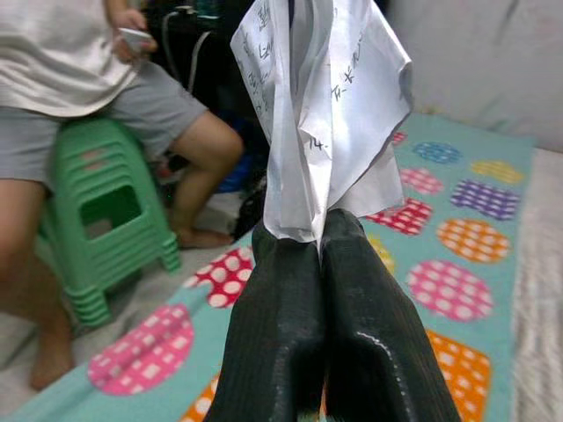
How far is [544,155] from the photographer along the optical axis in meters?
1.01

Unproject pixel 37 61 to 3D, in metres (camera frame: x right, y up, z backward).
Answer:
(-0.457, 0.279, -0.674)

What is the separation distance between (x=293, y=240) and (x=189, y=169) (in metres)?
0.91

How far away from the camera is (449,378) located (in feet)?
1.49

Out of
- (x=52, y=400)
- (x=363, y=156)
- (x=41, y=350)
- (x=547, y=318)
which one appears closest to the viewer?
(x=363, y=156)

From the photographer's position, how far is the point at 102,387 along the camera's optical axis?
42.8 cm

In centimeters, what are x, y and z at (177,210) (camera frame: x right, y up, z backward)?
(-29.6, -0.6, -103.1)

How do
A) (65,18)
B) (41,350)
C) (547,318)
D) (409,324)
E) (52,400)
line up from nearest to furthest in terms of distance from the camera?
(409,324)
(52,400)
(547,318)
(65,18)
(41,350)

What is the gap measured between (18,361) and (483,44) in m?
1.52

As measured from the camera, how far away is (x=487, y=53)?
40.96 inches

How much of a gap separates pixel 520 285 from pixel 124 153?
34.20 inches

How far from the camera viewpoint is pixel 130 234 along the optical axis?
94.2 cm

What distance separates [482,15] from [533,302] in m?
0.84

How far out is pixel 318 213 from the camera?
0.08m

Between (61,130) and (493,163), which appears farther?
(493,163)

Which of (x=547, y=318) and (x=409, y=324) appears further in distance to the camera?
(x=547, y=318)

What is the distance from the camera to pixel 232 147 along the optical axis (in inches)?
35.92

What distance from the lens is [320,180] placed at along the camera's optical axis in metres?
0.09

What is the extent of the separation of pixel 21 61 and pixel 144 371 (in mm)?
603

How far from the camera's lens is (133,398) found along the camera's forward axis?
1.377ft

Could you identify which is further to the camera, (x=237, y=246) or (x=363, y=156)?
(x=237, y=246)

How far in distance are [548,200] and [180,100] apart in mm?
894

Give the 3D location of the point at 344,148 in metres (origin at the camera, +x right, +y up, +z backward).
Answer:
(0.018, 0.017, -0.099)
